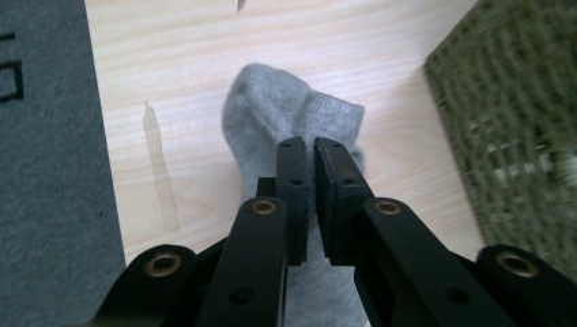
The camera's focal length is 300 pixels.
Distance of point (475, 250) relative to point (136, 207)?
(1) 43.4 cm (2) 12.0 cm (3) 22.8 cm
(3)
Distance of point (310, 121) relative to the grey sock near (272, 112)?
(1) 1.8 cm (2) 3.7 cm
(1)
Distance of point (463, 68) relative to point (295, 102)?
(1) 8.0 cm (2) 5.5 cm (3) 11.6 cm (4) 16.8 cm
(3)
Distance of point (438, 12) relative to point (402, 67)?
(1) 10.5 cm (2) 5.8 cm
(2)
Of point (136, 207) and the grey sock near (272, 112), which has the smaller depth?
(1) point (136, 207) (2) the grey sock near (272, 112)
(2)
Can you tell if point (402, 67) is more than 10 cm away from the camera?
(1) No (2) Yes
(2)
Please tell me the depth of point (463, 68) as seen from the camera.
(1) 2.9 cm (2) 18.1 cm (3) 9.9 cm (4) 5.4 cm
(2)
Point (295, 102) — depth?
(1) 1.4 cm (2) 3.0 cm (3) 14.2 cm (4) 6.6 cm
(3)
